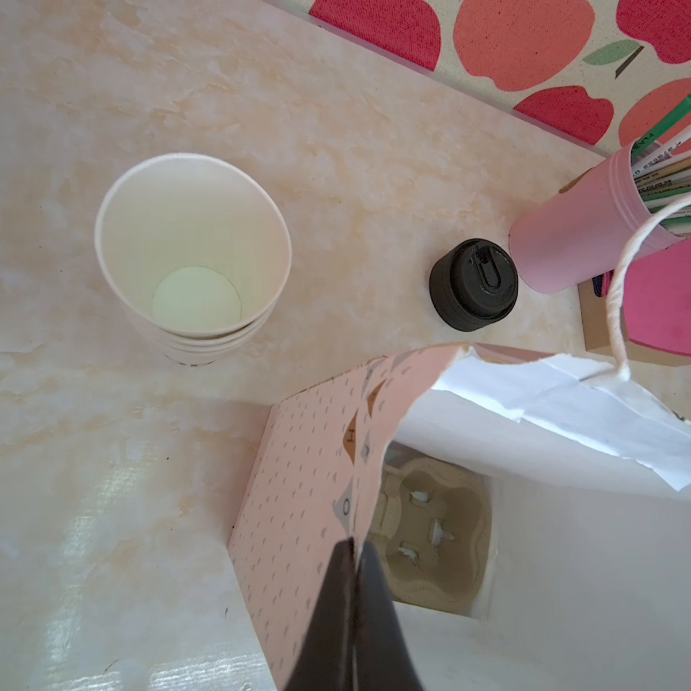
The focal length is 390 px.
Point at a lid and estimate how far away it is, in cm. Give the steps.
Pixel: (482, 267)
Edge pixels: (483, 239), (483, 319)
Span in the image = 319 - 239 = 80 px
Actual span ~ 8.1 cm
Depth = focal length * actual span / span in the image = 390 * 8.1 / 80 = 39.5 cm
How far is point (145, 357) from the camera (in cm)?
30.8
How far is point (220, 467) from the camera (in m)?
0.31
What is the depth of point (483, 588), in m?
0.32
